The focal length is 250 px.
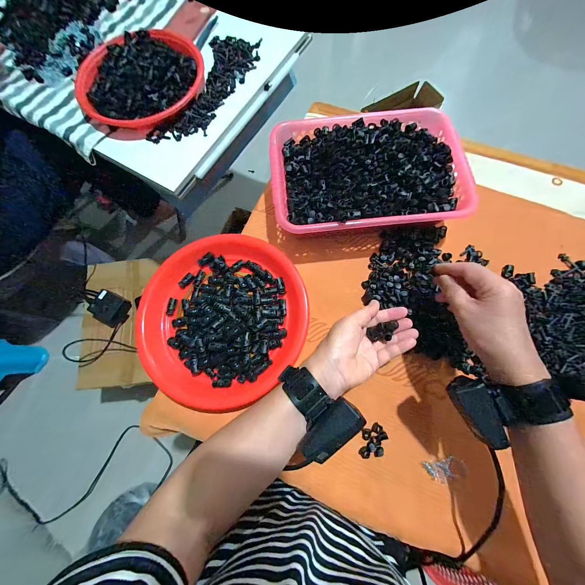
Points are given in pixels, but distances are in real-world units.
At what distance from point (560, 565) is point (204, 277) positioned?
50.7 centimetres

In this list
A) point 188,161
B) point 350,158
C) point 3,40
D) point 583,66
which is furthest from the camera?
point 583,66

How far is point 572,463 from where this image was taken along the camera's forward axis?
0.217 meters

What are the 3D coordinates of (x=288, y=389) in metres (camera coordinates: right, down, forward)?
(-0.005, 0.111, 0.281)

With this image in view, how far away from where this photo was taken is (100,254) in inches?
35.34

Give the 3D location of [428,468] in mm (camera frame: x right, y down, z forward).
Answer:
(189, 243, 341)

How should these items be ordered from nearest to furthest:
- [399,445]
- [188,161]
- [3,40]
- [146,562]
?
1. [146,562]
2. [399,445]
3. [188,161]
4. [3,40]

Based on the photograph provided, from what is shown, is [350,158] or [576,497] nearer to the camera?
[576,497]

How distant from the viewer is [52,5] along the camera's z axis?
56.8 centimetres

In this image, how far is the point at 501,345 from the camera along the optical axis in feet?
0.810

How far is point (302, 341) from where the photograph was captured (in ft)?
1.172

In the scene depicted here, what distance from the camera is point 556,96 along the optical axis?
1.427 metres

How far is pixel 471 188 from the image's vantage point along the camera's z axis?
0.378 m

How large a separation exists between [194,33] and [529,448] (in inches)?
36.05

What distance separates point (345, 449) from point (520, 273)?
40.1 centimetres

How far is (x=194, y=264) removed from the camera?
0.412 metres

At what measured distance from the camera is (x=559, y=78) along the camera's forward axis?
138.7 cm

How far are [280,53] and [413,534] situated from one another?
0.876 meters

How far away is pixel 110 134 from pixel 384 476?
29.98 inches

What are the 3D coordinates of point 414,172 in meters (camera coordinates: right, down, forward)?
(0.197, -0.193, 0.397)

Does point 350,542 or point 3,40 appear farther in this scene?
point 3,40

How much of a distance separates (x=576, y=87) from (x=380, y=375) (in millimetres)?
2150

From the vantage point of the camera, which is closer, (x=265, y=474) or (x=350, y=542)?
(x=265, y=474)
